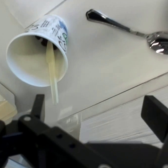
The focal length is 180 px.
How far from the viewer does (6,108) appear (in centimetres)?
44.8

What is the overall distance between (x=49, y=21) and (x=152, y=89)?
25.8 centimetres

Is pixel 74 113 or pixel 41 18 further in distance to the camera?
pixel 74 113

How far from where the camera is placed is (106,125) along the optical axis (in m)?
0.418

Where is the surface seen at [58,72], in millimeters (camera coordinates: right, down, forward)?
(-37, -17, 264)

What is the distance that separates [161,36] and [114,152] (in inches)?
10.99

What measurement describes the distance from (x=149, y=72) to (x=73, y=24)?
17.9 cm

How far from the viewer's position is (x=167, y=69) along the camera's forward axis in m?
0.378

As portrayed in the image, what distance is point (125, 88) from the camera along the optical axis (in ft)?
1.357

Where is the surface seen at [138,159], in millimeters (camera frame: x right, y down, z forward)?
(25, 35, 89)

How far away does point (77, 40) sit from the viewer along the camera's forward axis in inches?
13.57

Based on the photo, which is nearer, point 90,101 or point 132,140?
point 132,140

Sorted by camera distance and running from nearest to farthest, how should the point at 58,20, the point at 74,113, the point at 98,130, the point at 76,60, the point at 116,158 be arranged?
the point at 116,158
the point at 58,20
the point at 76,60
the point at 98,130
the point at 74,113

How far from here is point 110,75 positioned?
0.394 metres

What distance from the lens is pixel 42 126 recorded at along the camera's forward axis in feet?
0.340

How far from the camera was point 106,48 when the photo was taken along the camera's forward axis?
1.162 ft

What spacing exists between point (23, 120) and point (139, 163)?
0.067m

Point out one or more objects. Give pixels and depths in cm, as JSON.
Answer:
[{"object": "thin pale plastic stick", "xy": [52, 75], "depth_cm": 25.7}]
